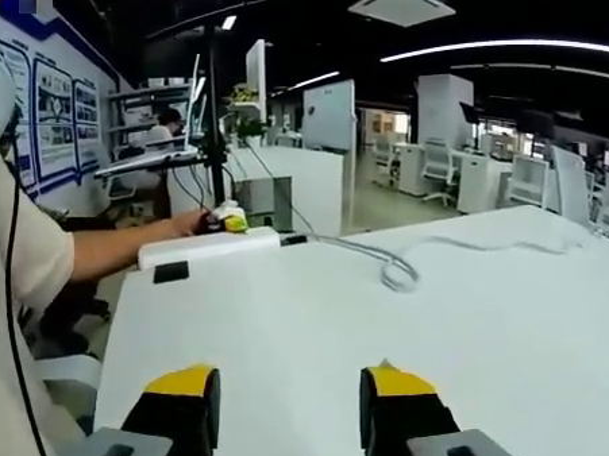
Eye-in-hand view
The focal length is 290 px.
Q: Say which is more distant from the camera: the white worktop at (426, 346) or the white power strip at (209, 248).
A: The white power strip.
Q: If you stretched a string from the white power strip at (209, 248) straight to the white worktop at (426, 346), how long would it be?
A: About 318 millimeters.
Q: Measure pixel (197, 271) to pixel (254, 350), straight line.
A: About 173 millimeters.
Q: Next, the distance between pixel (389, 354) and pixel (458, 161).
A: About 3907 millimeters.
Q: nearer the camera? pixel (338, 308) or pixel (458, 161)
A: Pixel (338, 308).
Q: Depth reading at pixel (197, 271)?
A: About 361 millimeters.
